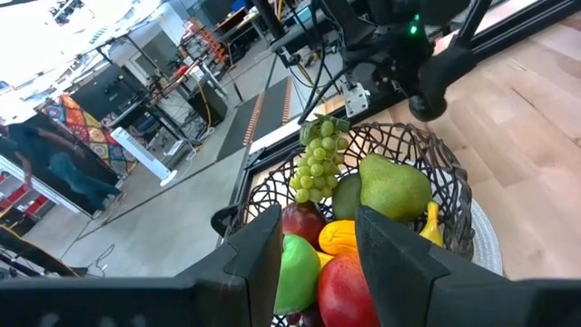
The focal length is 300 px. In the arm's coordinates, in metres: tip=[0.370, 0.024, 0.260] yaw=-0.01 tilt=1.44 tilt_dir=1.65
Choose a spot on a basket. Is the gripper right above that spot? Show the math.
Basket: pixel (410, 145)
Going straight down, the gripper lands: below the image
Error right in the image ≈ 0.068 m
Error up in the image ≈ 0.254 m
Image right, in the arm's axes = (cos(yaw), sin(yaw)) = (cos(-0.01), sin(-0.01)) = (1.000, -0.010)
Image up, in the arm's axes = (-sin(yaw), cos(yaw)) = (0.010, 1.000)
Move = error right · image right + error up · image up = 0.068 · (1.000, -0.010) + 0.254 · (0.010, 1.000) = (0.071, 0.253) m
New position = tip + move = (0.370, 0.024) + (0.071, 0.253) = (0.441, 0.277) m
Length of the move = √(0.071² + 0.253²) = 0.263 m
Lined up (within 0.02 m)? 0.263 ≥ 0.02, so no
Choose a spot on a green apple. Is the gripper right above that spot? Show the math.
Green apple: pixel (300, 262)
Going straight down, the gripper lands: below the image
Error right in the image ≈ -0.086 m
Error up in the image ≈ 0.119 m
Image right, in the arm's axes = (cos(yaw), sin(yaw)) = (cos(-0.01), sin(-0.01)) = (1.000, -0.010)
Image up, in the arm's axes = (-sin(yaw), cos(yaw)) = (0.010, 1.000)
Move = error right · image right + error up · image up = -0.086 · (1.000, -0.010) + 0.119 · (0.010, 1.000) = (-0.085, 0.120) m
New position = tip + move = (0.370, 0.024) + (-0.085, 0.120) = (0.285, 0.144) m
Length of the move = √((-0.085)² + 0.120²) = 0.147 m
Lined up (within 0.02 m)? 0.147 ≥ 0.02, so no
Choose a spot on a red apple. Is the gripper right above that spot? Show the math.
Red apple: pixel (343, 296)
Going straight down, the gripper lands: below the image
Error right in the image ≈ -0.052 m
Error up in the image ≈ 0.075 m
Image right, in the arm's axes = (cos(yaw), sin(yaw)) = (cos(-0.01), sin(-0.01)) = (1.000, -0.010)
Image up, in the arm's axes = (-sin(yaw), cos(yaw)) = (0.010, 1.000)
Move = error right · image right + error up · image up = -0.052 · (1.000, -0.010) + 0.075 · (0.010, 1.000) = (-0.051, 0.076) m
New position = tip + move = (0.370, 0.024) + (-0.051, 0.076) = (0.319, 0.100) m
Length of the move = √((-0.051)² + 0.076²) = 0.092 m
Lined up (within 0.02 m)? 0.092 ≥ 0.02, so no
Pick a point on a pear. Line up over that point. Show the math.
Pear: pixel (396, 189)
Going straight down, the gripper lands: below the image
Error right in the image ≈ 0.027 m
Error up in the image ≈ 0.182 m
Image right, in the arm's axes = (cos(yaw), sin(yaw)) = (cos(-0.01), sin(-0.01)) = (1.000, -0.010)
Image up, in the arm's axes = (-sin(yaw), cos(yaw)) = (0.010, 1.000)
Move = error right · image right + error up · image up = 0.027 · (1.000, -0.010) + 0.182 · (0.010, 1.000) = (0.029, 0.182) m
New position = tip + move = (0.370, 0.024) + (0.029, 0.182) = (0.399, 0.206) m
Length of the move = √(0.029² + 0.182²) = 0.184 m
Lined up to begin with (within 0.02 m)? 0.184 ≥ 0.02, so no
